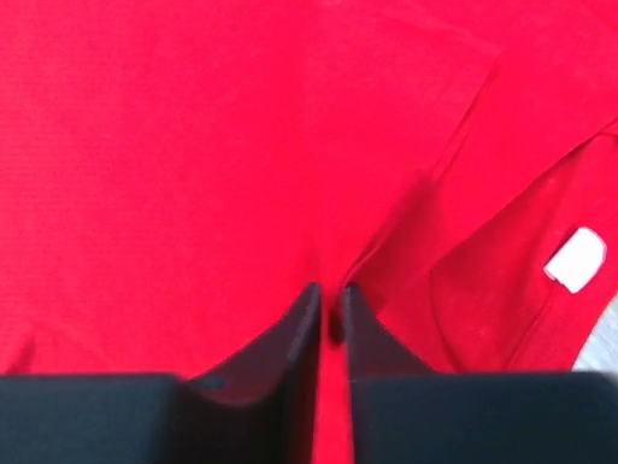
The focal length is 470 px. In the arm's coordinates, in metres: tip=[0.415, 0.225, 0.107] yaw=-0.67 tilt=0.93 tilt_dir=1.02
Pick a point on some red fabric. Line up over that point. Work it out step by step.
Red fabric: pixel (209, 127)
Going straight down, the gripper lands at: (364, 279)
Offset right in the image ≈ -0.083 m
Offset up in the image ≈ 0.081 m
Image right, in the arm's axes = (cos(yaw), sin(yaw)) = (cos(-0.67), sin(-0.67)) = (0.784, -0.621)
Image up, in the arm's axes = (-sin(yaw), cos(yaw)) = (0.621, 0.784)
Move = offset right * image right + offset up * image up = -0.083 * (0.784, -0.621) + 0.081 * (0.621, 0.784) = (-0.015, 0.115) m
New position = tip + move = (0.415, 0.225) + (-0.015, 0.115) = (0.400, 0.340) m
Distance to move = sqrt((-0.015)^2 + 0.115^2) = 0.116 m
Lined up before the move (within 0.02 m)? 0.116 >= 0.02, so no
